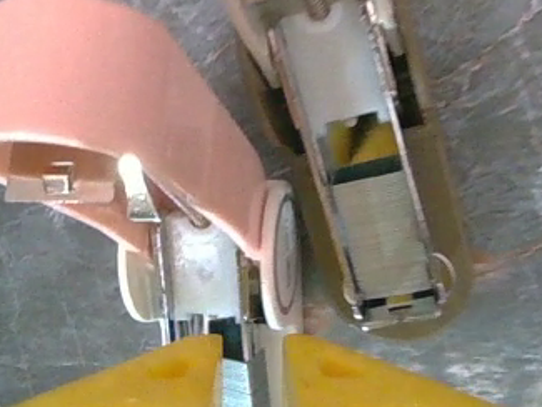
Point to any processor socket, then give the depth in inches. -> Not in the image
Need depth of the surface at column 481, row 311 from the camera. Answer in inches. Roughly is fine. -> 5
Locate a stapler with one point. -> column 356, row 60
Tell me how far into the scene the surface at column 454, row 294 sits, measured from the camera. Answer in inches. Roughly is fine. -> 5
